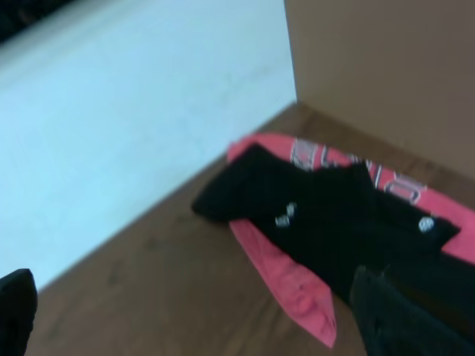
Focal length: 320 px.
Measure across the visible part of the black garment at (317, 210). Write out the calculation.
True size ≈ 32.5 cm
Edge pixels: (234, 161), (401, 260)
Size in pixels = √((401 - 234)² + (260 - 161)²) = 194 px
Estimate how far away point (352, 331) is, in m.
0.412
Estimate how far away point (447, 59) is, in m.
0.421
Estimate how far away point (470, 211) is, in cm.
45.4
